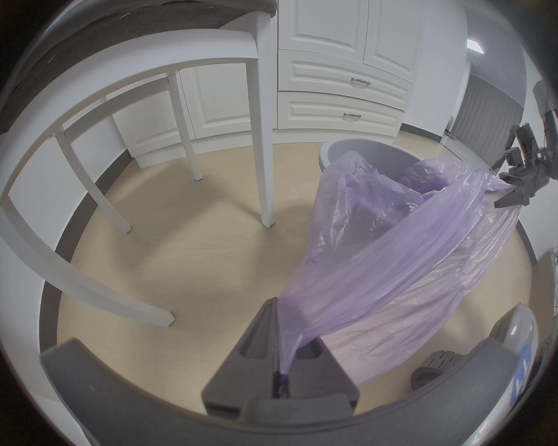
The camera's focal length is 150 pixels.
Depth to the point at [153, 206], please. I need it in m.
0.457
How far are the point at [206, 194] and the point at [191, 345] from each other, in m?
0.443
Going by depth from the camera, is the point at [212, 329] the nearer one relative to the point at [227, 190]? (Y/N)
Y
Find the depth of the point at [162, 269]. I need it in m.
0.319
